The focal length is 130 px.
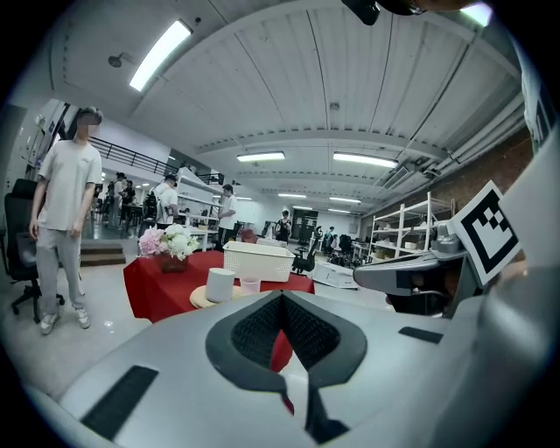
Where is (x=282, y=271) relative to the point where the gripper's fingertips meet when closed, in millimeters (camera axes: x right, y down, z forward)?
(5, 170, 520)

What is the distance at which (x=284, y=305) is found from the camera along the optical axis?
9.6 cm

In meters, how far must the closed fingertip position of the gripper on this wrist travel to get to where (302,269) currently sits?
2.487

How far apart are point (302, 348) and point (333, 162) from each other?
3.642 metres

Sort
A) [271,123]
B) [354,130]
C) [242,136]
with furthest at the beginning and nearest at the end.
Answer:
1. [242,136]
2. [271,123]
3. [354,130]

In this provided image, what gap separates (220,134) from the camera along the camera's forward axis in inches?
95.54

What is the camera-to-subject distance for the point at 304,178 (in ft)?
13.109

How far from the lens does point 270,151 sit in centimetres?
251.0

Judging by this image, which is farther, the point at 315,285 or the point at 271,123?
the point at 315,285

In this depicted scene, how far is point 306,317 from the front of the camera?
70 mm

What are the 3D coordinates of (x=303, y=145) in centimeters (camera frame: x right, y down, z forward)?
(50.8, -173.0, 255.7)

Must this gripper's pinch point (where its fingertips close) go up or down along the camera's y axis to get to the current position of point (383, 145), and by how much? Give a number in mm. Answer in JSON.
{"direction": "up", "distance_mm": 1391}

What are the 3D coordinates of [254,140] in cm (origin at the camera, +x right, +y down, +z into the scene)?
(-52.8, -179.8, 245.8)

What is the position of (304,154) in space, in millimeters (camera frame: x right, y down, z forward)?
(604, -1709, 2887)

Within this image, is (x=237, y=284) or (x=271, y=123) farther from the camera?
(x=271, y=123)

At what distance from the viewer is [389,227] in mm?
3303

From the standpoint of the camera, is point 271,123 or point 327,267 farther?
point 327,267

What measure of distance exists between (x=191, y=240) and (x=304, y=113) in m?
2.309

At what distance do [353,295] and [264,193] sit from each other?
183.32 inches

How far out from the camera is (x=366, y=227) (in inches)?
187.62

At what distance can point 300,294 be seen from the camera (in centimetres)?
9.9

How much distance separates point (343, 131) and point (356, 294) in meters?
2.988

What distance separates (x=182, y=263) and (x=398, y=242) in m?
3.626

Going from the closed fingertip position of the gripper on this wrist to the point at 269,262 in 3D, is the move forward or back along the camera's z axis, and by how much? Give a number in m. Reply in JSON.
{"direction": "forward", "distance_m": 0.502}

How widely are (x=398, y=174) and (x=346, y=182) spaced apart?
150.6 centimetres

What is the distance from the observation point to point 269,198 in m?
5.457

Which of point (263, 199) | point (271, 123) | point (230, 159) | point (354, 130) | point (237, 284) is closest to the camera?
point (237, 284)
